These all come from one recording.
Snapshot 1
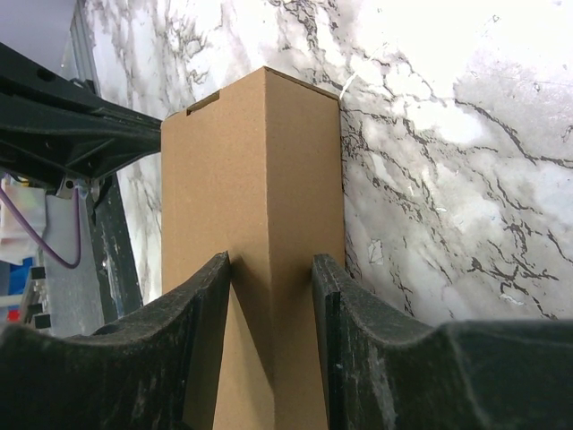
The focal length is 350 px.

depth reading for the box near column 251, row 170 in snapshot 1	14 centimetres
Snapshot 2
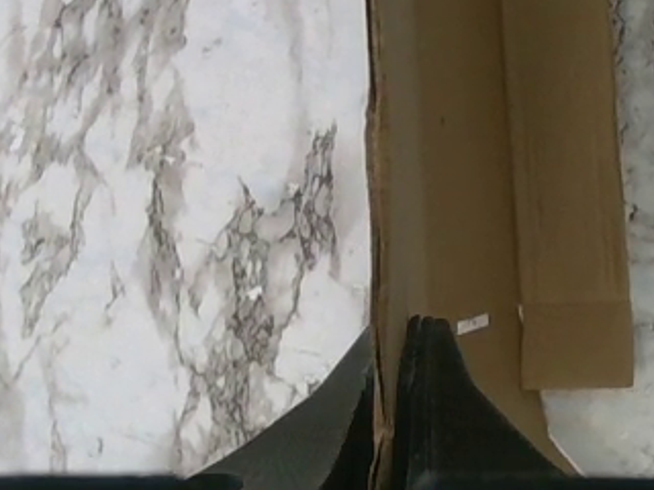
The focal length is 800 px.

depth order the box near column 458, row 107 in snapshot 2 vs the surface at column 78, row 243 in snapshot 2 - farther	the surface at column 78, row 243 in snapshot 2
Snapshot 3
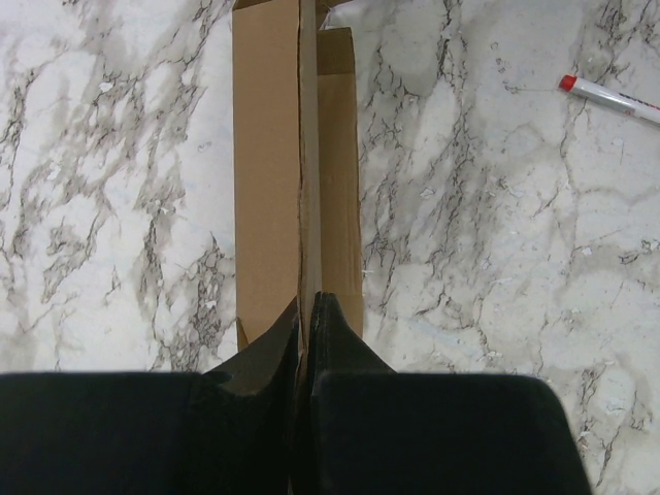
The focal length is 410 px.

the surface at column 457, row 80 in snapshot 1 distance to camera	13 centimetres
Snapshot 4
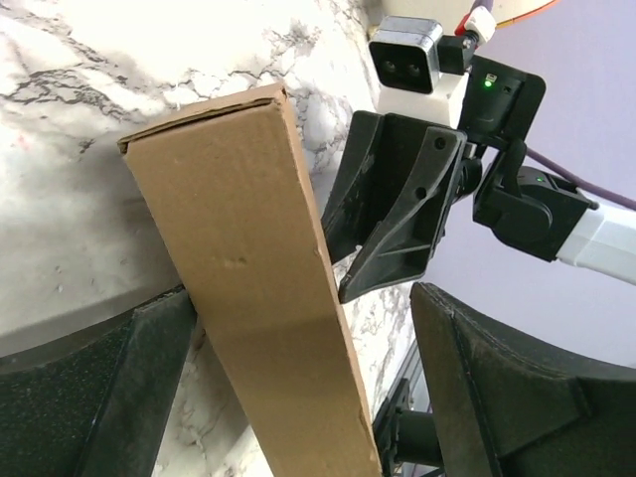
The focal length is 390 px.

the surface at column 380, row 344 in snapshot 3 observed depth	31 centimetres
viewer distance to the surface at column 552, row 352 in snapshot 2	32 centimetres
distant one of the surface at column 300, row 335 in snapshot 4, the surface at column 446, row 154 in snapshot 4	the surface at column 446, row 154 in snapshot 4
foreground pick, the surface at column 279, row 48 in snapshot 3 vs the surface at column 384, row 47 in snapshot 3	the surface at column 279, row 48 in snapshot 3
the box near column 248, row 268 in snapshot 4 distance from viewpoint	13 centimetres
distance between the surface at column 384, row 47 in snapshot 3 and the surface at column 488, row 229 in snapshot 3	16 centimetres
